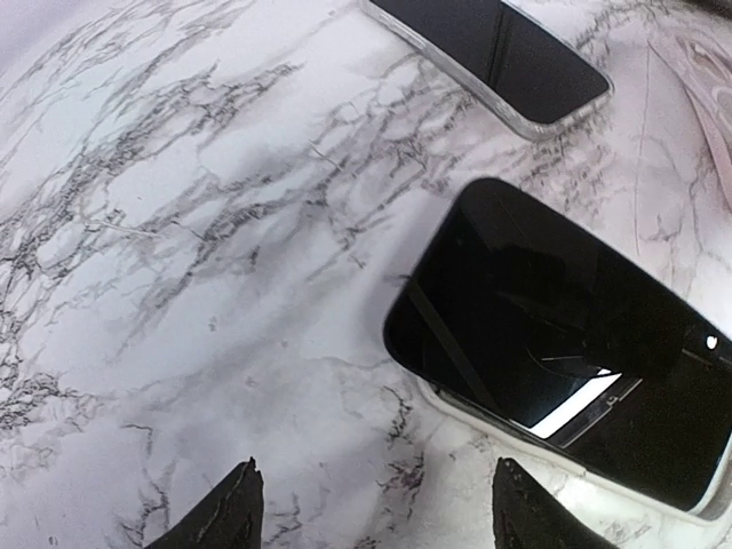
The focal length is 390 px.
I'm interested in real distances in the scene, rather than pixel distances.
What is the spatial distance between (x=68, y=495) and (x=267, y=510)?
4.05 inches

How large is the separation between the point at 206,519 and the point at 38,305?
0.171m

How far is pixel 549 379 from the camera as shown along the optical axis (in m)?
0.111

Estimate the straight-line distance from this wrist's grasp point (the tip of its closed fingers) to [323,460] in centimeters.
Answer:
3.7

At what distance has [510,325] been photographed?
4.58 inches

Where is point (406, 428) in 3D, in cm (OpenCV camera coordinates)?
(1.1, 5.0, 12.6)

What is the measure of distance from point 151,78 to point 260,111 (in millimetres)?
100

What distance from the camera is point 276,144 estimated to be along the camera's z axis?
0.168 metres

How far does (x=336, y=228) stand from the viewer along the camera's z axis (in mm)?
152

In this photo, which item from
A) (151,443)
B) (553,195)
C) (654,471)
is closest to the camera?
(654,471)

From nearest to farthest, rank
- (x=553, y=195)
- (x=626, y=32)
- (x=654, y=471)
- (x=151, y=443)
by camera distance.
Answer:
(x=654, y=471) < (x=151, y=443) < (x=553, y=195) < (x=626, y=32)

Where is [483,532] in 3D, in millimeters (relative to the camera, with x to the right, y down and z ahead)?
(38, 87, 112)

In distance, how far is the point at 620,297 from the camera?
0.381ft

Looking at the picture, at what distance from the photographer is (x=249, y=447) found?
126 mm

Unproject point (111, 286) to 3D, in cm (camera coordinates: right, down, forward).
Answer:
(-12.1, 0.2, 15.1)

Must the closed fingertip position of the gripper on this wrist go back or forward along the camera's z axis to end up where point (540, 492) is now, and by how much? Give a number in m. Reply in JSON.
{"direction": "back", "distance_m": 0.022}

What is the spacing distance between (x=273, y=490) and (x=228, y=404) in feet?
0.117

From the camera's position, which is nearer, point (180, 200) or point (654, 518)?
point (654, 518)

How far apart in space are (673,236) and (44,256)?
1.059 ft

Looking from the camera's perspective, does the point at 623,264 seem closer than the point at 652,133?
Yes

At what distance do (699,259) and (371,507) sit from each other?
179 millimetres

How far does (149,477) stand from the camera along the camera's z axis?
4.85 inches

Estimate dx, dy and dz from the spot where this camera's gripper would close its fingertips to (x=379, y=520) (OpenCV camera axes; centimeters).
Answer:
(0.1, 2.9, 2.3)

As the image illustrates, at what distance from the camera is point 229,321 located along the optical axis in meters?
0.142

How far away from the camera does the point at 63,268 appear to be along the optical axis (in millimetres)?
157

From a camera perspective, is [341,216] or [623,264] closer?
[623,264]

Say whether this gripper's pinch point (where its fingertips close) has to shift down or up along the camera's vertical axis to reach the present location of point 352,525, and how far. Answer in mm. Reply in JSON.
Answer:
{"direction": "down", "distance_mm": 31}
